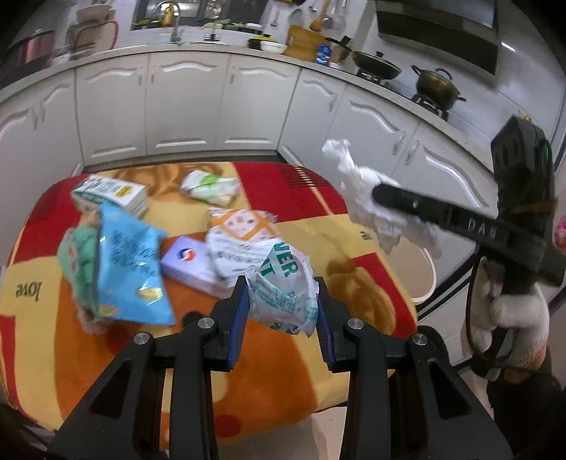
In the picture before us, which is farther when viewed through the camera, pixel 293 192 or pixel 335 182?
pixel 335 182

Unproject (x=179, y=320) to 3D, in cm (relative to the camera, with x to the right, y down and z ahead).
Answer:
(-9.3, 8.4, 17.7)

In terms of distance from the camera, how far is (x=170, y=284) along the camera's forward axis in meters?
0.20

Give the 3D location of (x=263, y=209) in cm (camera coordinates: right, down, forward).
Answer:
(-2.4, -3.2, 31.4)

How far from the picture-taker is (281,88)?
1192mm

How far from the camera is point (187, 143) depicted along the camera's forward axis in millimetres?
1221

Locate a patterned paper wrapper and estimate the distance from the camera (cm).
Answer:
(244, 234), 23.8 cm

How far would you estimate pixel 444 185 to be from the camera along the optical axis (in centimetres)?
58.3

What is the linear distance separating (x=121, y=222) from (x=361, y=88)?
104.4 centimetres

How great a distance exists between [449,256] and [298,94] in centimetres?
124.4

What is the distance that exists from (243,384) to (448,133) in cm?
81.9

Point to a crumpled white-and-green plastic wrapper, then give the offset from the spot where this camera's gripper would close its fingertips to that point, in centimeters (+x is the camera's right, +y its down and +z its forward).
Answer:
(283, 294), offset (0.2, -0.5, -3.0)

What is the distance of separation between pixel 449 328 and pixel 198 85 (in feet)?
5.41

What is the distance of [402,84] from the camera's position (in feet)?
3.42

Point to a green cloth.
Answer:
(76,262)

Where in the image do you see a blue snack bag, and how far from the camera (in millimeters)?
(131, 262), 164 millimeters

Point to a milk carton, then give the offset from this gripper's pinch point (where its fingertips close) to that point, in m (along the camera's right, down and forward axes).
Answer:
[113, 193], offset (-0.205, -0.082, 0.079)

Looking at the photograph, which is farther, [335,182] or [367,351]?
[335,182]

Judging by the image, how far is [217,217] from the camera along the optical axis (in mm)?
235

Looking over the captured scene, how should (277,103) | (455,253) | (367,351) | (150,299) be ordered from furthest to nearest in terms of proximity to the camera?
(277,103)
(455,253)
(150,299)
(367,351)

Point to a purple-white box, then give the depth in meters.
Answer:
(191, 269), 0.196 meters

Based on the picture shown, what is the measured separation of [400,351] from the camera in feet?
0.21

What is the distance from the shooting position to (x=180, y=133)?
1.15 meters
